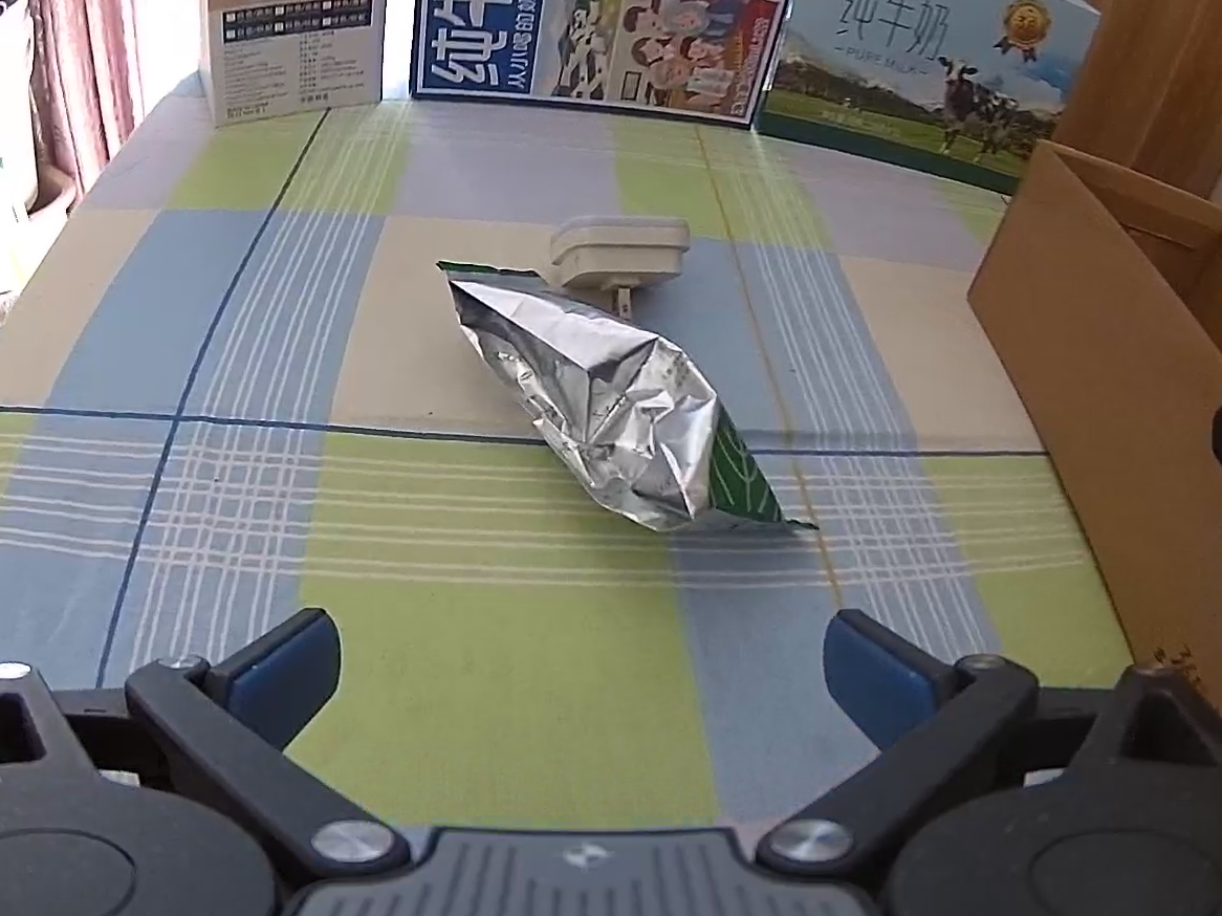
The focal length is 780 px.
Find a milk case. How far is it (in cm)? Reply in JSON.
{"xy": [924, 50], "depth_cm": 53.9}
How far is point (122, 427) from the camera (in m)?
0.312
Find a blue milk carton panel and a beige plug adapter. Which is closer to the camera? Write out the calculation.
Blue milk carton panel: pixel (610, 19), depth: about 52.7 cm
Beige plug adapter: pixel (620, 255), depth: about 37.6 cm
Depths: 37.6 < 52.7
Closer to the camera: beige plug adapter
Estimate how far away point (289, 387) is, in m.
0.344
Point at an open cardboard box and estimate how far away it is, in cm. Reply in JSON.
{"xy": [1155, 391], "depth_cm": 30.2}
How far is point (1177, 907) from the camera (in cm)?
4.1
